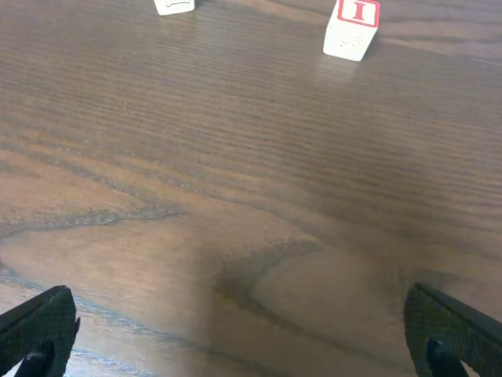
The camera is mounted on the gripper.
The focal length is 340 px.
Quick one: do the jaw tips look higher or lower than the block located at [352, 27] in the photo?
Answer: lower
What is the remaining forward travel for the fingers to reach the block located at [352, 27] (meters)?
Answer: about 0.187 m
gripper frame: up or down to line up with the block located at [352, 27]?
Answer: up
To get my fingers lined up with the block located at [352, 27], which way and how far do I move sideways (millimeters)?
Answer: right: 81 mm
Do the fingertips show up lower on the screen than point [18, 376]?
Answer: no
